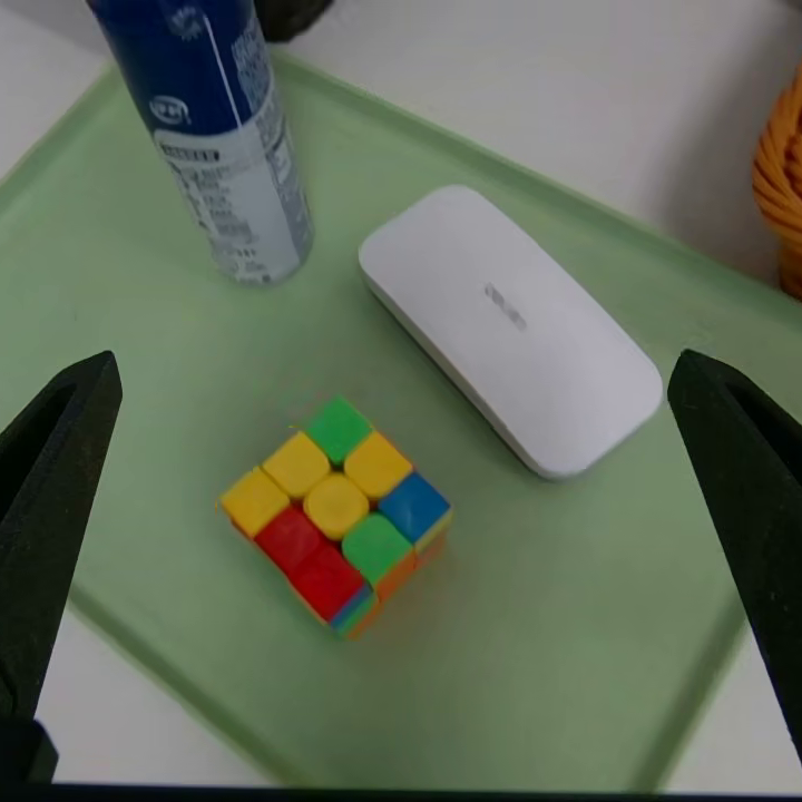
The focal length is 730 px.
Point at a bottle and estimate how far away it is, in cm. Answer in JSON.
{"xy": [187, 42], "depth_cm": 20.7}
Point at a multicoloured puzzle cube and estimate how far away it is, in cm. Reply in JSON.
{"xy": [336, 508], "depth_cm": 23.6}
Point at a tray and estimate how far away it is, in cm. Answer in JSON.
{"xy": [525, 681], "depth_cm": 26.2}
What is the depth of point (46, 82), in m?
0.40
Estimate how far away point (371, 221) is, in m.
0.34
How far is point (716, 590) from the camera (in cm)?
26.6
